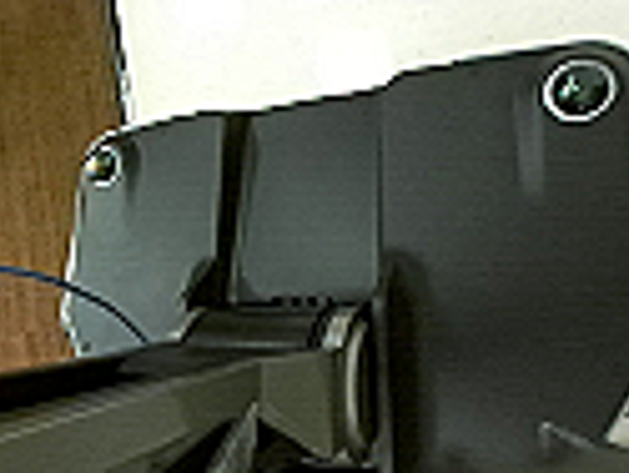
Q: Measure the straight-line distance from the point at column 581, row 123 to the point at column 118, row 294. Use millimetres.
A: 515 mm.
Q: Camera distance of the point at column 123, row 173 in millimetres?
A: 581 mm.
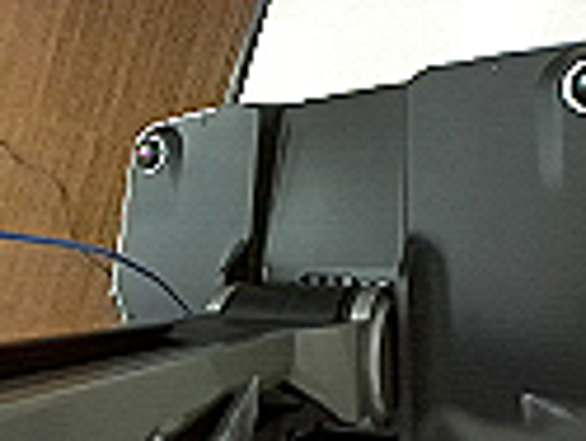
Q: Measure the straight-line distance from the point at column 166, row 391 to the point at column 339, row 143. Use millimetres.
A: 388 mm.
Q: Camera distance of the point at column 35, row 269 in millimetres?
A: 1054 mm.
